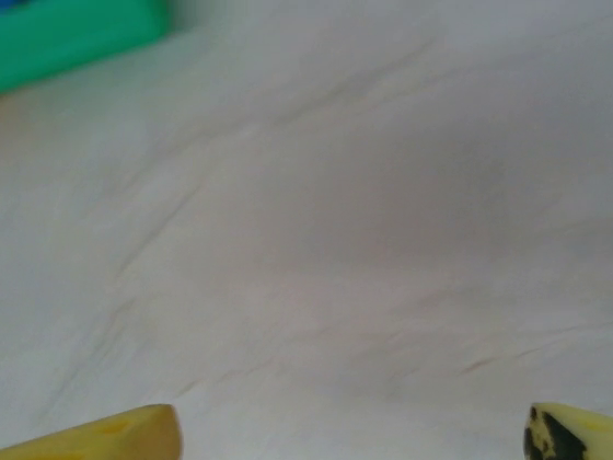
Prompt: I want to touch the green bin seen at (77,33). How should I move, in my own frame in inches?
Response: Left: 5.1 in / up: 3.2 in / forward: 6.3 in

